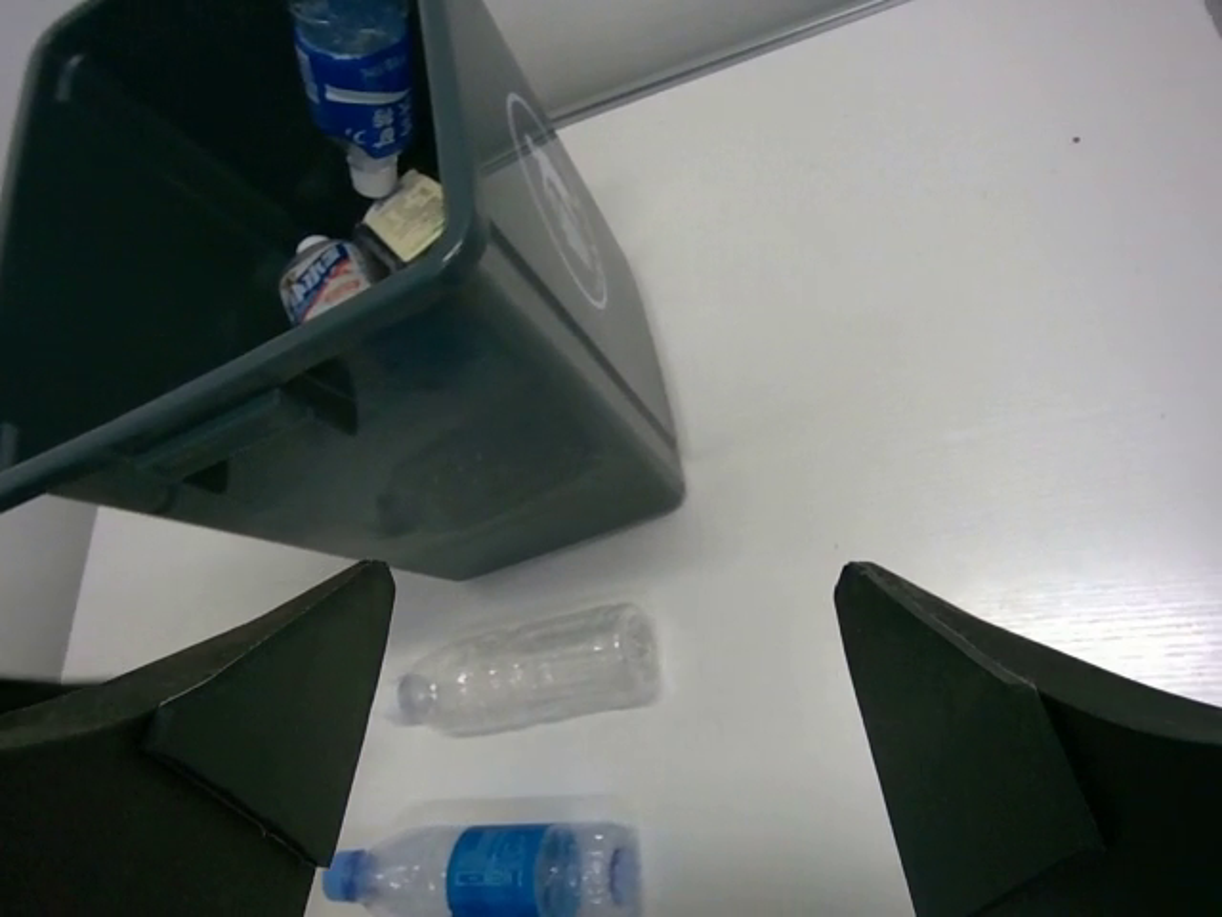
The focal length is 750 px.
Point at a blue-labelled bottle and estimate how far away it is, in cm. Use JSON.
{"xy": [354, 48], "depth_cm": 42.0}
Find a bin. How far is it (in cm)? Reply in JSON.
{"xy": [461, 425], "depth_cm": 34.9}
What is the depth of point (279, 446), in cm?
31.5
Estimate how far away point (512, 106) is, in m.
0.385
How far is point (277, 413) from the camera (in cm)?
27.8
